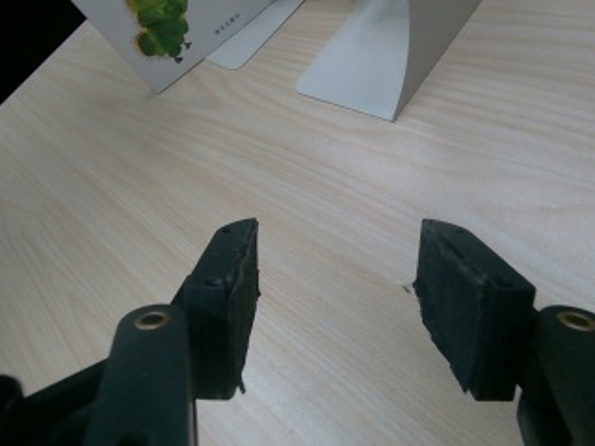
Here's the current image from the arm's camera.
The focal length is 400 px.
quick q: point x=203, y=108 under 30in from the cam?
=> Yep.
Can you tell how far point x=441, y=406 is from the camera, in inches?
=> 6.4
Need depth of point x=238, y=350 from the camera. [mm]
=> 81
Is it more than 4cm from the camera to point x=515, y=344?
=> Yep.
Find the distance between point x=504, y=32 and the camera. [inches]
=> 9.3
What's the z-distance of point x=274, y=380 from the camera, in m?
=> 0.193
